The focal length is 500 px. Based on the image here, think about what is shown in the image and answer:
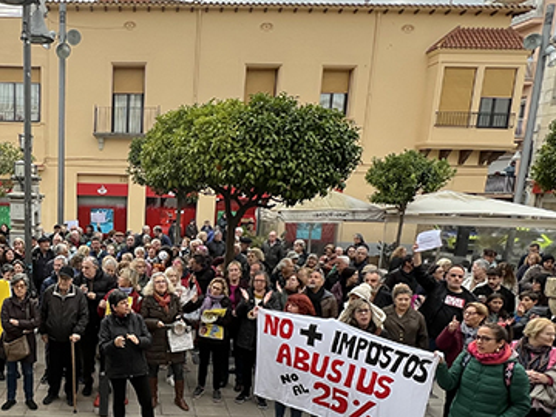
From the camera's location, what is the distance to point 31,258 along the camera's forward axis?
8495 mm

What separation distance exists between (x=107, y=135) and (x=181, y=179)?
12280 mm

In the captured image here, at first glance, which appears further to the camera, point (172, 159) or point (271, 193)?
point (172, 159)

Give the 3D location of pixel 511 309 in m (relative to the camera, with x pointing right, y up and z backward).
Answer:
(2.88, -1.33, -7.10)

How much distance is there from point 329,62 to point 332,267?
17365 millimetres

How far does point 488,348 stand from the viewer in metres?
4.21

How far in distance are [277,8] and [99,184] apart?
11.3m

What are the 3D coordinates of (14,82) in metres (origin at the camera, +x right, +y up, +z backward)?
(-12.18, 5.91, -21.97)

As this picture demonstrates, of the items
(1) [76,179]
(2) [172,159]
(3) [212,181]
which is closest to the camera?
(3) [212,181]

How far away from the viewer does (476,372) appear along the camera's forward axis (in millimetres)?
4263

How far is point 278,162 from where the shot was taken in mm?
9274

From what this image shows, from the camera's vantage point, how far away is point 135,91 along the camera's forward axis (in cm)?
2371

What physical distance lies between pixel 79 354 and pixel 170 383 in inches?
53.4

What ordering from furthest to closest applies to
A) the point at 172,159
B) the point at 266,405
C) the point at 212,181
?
1. the point at 172,159
2. the point at 212,181
3. the point at 266,405

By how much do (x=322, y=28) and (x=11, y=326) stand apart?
22332 mm

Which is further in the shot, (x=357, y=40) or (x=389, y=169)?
(x=357, y=40)

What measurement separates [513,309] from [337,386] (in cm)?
326

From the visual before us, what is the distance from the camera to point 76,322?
18.1 ft

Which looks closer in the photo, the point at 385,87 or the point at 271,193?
the point at 271,193

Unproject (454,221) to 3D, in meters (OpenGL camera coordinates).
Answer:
(4.42, -0.42, -14.49)

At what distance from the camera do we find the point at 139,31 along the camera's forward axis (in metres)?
23.3

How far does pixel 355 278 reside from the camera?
7.89m

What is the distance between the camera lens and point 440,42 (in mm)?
25024
